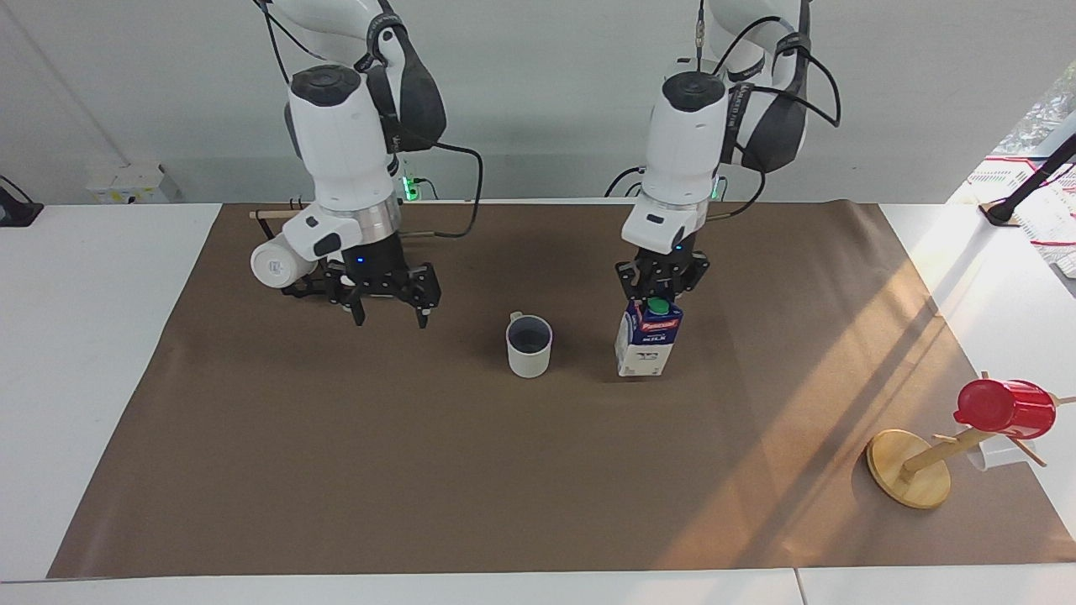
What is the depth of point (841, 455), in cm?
89.9
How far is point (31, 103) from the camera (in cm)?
165.4
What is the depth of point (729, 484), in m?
0.864
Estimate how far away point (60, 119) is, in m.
1.678
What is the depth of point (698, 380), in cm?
97.7
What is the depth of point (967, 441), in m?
0.761
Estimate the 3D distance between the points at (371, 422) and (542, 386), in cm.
31.3
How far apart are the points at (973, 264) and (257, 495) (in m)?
1.537
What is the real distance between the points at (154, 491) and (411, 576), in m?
0.451
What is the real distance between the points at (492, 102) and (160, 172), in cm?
123.2
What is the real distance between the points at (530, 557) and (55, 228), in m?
1.272
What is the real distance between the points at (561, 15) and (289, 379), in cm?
123.2
